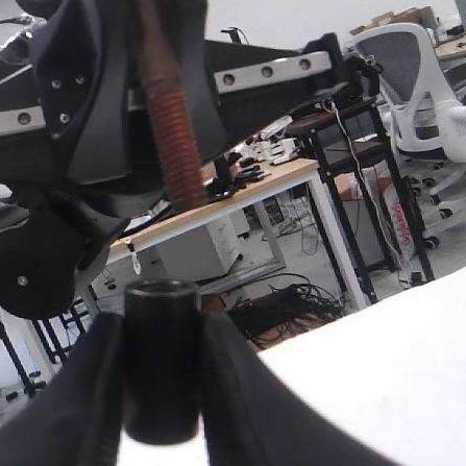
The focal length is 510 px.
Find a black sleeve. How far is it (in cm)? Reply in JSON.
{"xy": [160, 371], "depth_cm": 10.8}
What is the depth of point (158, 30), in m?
0.118
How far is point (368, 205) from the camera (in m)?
2.236
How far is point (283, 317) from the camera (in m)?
1.946
